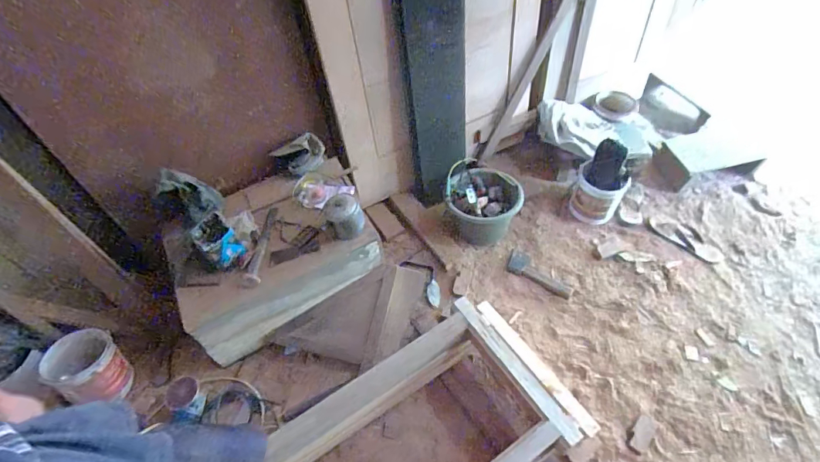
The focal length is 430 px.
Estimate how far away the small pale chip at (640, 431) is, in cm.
132.3
